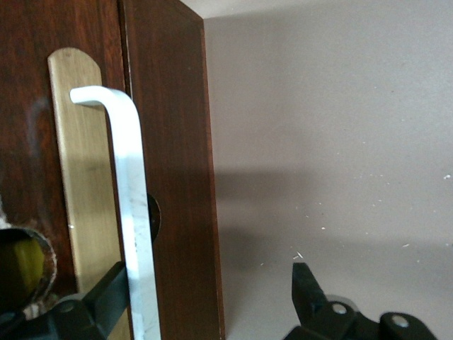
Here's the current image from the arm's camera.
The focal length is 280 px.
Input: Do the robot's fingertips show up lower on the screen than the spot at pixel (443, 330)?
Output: no
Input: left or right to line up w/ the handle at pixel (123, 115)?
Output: left
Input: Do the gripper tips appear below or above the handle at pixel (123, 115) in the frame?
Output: below
